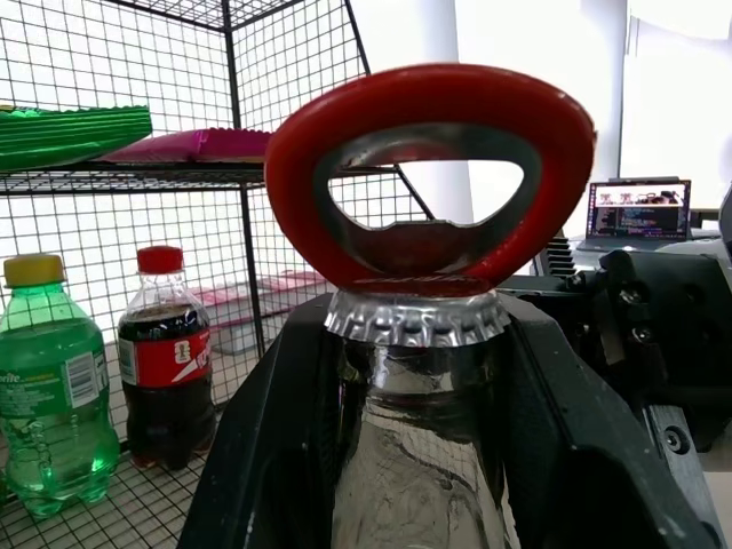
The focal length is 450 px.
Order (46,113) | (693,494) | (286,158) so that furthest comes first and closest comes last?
(46,113) → (693,494) → (286,158)

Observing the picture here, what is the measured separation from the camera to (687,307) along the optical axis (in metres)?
0.119

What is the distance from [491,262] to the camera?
0.076 m

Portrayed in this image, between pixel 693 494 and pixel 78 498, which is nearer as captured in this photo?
pixel 693 494

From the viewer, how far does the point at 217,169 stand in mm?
226

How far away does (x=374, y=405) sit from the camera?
0.073m

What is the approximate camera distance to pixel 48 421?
269mm

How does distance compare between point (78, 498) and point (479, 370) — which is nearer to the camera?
point (479, 370)

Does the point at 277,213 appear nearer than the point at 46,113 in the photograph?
Yes

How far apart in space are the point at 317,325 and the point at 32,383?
25.9 centimetres

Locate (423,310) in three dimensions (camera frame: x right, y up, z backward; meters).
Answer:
(0.009, -0.005, -0.069)

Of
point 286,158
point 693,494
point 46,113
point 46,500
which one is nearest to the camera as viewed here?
point 286,158

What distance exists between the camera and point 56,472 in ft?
0.917

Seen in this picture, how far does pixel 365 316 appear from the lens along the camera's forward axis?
0.230ft

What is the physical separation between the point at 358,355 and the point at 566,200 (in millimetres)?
39

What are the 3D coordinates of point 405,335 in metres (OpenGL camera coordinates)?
(0.006, -0.009, -0.068)

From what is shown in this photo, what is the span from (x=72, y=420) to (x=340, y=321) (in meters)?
0.286

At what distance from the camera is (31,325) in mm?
259

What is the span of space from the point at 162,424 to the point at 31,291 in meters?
0.135

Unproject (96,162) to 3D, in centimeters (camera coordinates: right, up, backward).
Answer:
(-11.4, 4.8, -18.9)

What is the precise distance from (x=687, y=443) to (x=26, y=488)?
0.341m

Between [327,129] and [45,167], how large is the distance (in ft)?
0.486

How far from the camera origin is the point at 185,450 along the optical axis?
13.50 inches
